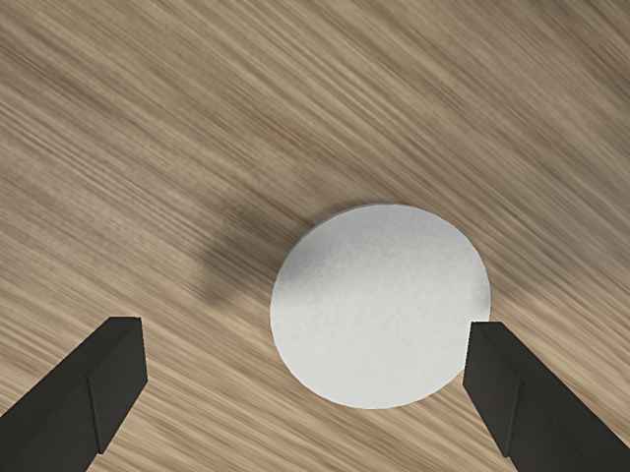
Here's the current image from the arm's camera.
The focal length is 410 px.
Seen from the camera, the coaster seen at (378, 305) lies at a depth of 16.5 cm.
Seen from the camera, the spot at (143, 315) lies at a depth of 16.5 cm.
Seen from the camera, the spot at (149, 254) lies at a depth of 15.9 cm.
